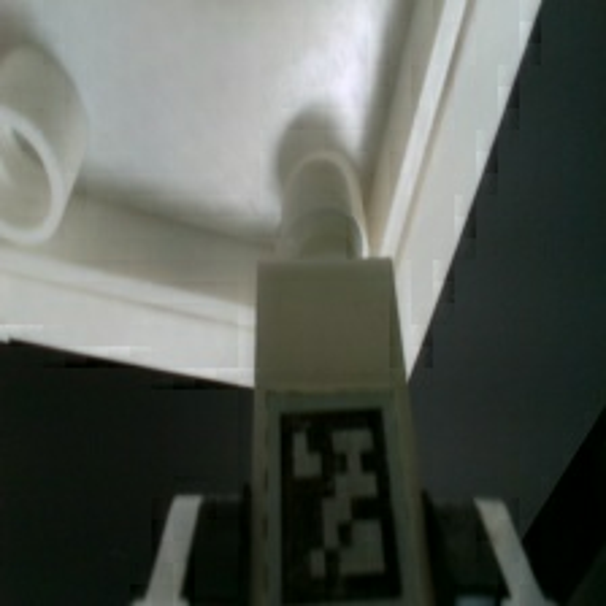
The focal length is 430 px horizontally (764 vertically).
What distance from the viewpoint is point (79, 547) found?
283mm

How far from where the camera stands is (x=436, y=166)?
0.16 meters

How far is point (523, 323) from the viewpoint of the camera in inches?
9.06

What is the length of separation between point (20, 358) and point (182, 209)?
0.10 m

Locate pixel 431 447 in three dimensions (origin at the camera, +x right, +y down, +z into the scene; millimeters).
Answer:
(77, 52, 267)

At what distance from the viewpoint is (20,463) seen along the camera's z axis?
0.25 metres

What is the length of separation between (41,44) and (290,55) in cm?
9.2

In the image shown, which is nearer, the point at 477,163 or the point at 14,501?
the point at 477,163

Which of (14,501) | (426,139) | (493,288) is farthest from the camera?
(14,501)

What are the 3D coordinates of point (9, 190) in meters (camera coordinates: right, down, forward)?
(-0.113, -0.023, 0.162)

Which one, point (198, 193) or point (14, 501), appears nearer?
point (198, 193)

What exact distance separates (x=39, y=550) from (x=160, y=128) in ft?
0.68

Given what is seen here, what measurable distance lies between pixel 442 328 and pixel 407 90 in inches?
3.70

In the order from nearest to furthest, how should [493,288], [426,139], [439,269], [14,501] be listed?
[426,139], [439,269], [493,288], [14,501]

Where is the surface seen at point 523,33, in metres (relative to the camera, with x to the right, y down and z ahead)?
(0.070, -0.048, 0.139)

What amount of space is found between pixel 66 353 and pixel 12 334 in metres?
0.04

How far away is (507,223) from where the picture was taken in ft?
0.67

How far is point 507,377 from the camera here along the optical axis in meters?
0.25

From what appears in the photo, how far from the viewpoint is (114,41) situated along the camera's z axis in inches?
6.25

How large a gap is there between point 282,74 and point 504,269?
4.94 inches

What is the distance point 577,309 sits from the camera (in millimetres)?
228

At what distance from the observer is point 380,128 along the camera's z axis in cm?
17.7
